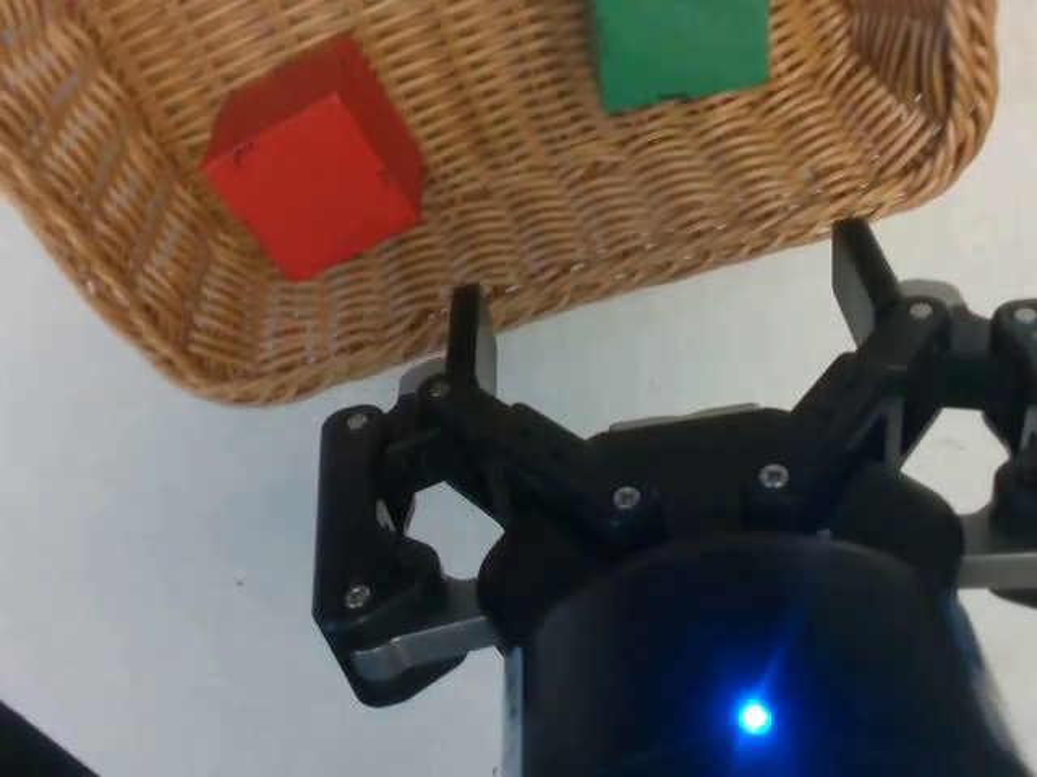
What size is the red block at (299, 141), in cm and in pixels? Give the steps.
Physical size ≈ 6.7 cm
Opposite edges: (261, 79), (366, 250)
Size in pixels = √((366 − 261)² + (250 − 79)²) = 201 px
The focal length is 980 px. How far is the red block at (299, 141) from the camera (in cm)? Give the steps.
Distance from the camera = focal length × physical size / size in pixels = 980 × 6.7 / 201 = 32.7 cm
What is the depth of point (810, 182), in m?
0.34
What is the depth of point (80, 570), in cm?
50.2
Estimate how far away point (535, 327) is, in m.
0.42
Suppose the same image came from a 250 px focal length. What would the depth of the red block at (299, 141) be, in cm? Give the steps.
Distance from the camera = focal length × physical size / size in pixels = 250 × 6.7 / 201 = 8.3 cm
